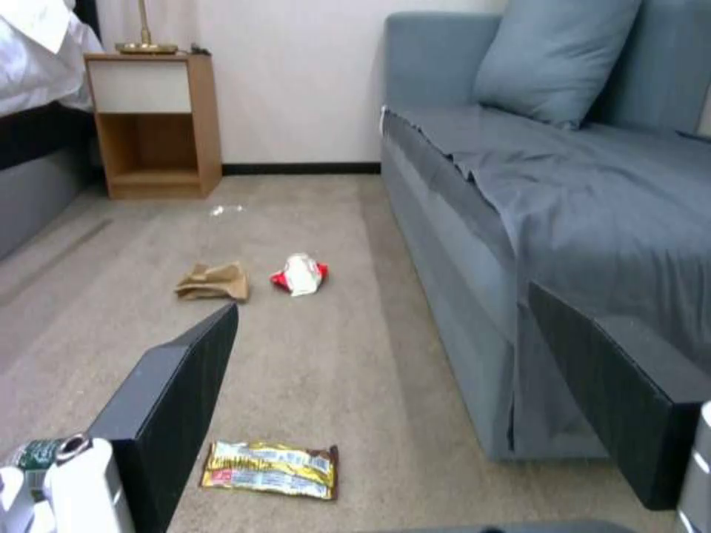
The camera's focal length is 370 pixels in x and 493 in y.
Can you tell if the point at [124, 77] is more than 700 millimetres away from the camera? Yes
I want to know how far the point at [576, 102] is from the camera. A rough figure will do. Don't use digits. One thousand fifty millimetres
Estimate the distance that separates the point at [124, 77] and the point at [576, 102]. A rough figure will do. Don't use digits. One thousand five hundred ninety-one millimetres
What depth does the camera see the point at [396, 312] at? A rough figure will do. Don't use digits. Nine hundred eight millimetres
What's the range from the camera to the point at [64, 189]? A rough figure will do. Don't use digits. One thousand four hundred twenty-six millimetres
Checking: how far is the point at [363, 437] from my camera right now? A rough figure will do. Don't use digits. Six hundred eleven millimetres
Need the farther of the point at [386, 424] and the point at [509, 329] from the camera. The point at [386, 424]
